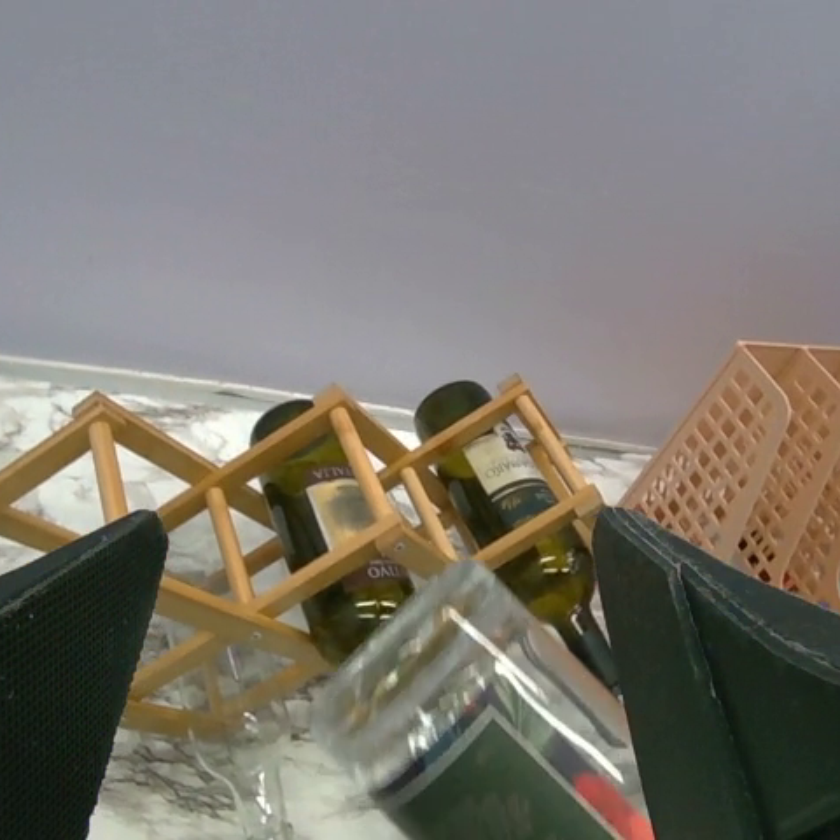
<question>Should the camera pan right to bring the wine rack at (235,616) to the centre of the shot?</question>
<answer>no</answer>
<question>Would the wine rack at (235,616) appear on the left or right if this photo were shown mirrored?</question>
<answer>right</answer>
